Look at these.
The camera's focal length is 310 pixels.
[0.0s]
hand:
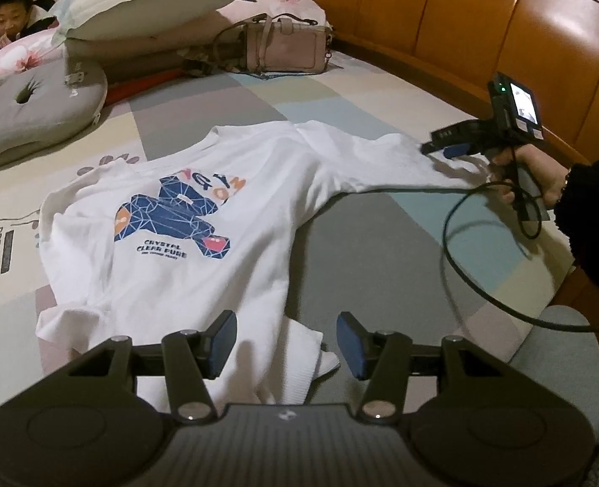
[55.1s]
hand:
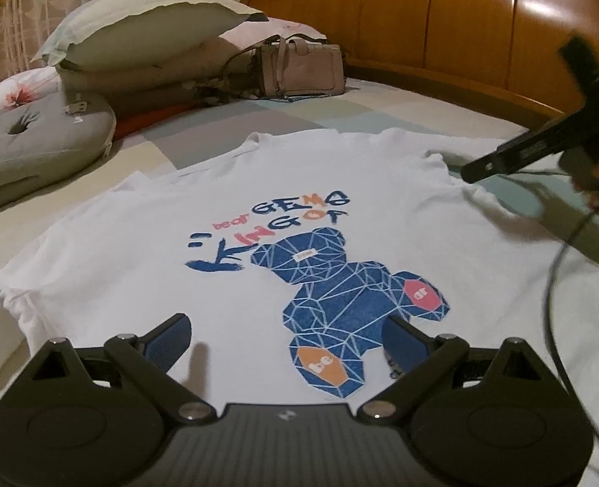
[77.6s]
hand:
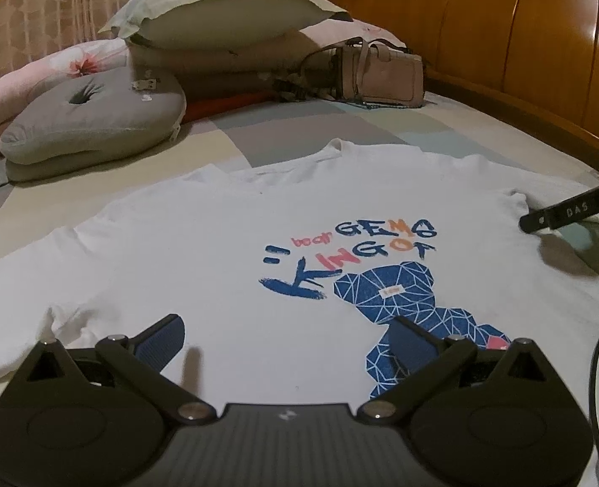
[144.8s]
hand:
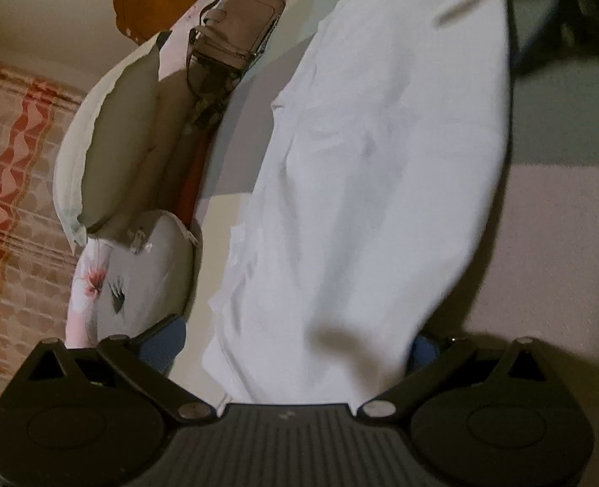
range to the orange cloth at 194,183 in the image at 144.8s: 0.588 m
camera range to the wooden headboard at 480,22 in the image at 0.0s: 0.551 m
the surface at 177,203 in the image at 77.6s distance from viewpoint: 0.270 m
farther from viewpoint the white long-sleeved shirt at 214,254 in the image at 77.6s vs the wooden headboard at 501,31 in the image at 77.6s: the wooden headboard
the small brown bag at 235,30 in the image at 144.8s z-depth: 0.555 m
